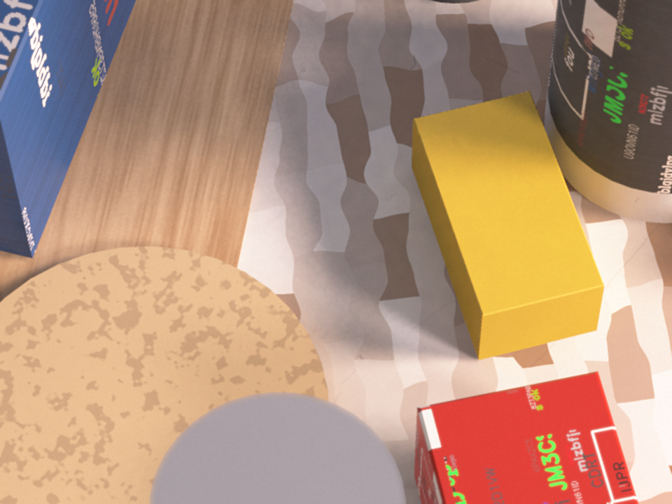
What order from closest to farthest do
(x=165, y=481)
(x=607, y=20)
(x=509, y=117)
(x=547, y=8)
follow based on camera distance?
(x=165, y=481)
(x=607, y=20)
(x=509, y=117)
(x=547, y=8)

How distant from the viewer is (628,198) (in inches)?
25.56

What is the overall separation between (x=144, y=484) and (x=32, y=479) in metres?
0.028

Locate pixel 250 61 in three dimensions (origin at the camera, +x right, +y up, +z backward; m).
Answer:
(-0.024, 0.053, -0.684)

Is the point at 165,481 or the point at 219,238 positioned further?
the point at 219,238

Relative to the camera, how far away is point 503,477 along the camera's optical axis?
57.6 cm

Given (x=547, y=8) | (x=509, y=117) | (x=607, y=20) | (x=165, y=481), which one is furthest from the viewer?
(x=547, y=8)

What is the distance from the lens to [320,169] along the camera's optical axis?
666 mm

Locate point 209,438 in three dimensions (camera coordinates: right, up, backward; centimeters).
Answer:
(-1.5, -2.2, -29.1)

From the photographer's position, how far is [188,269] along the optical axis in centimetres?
64.5

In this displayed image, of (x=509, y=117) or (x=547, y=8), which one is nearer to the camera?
(x=509, y=117)

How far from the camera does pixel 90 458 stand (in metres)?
0.618

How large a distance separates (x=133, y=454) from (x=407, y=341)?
78mm

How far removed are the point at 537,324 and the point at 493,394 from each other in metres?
0.046

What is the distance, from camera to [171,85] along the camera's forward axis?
0.680 m

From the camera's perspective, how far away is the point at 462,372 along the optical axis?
0.635m

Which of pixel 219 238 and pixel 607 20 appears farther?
pixel 219 238

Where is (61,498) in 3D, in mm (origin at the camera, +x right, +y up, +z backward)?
(-68, -61, -612)

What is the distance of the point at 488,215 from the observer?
24.80 inches

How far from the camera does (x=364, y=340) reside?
639 millimetres

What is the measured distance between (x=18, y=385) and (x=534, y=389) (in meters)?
0.135

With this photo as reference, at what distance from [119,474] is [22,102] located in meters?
0.096

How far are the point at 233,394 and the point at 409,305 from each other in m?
0.054
